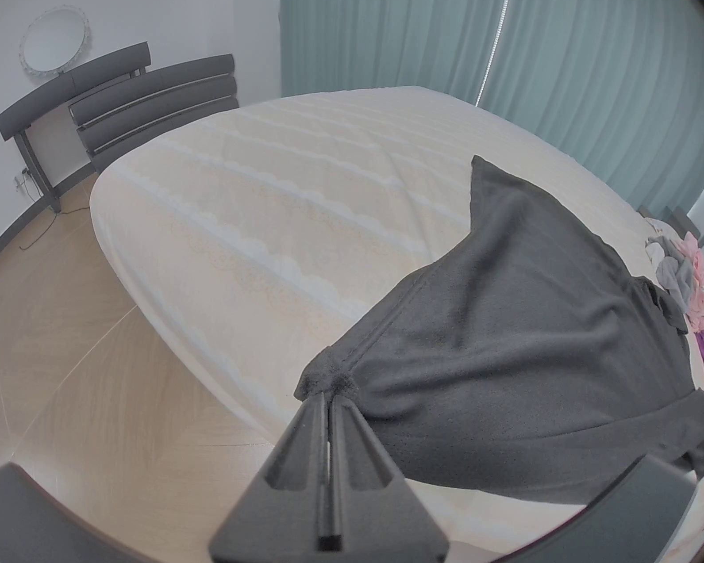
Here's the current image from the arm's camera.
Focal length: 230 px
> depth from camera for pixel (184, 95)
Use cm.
104.9 cm
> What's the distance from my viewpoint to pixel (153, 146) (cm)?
23.9 cm
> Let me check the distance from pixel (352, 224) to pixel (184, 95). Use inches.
74.4 in
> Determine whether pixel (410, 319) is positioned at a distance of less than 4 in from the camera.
No
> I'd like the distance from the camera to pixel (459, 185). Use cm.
25.9 cm
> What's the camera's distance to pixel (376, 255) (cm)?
16.6 cm
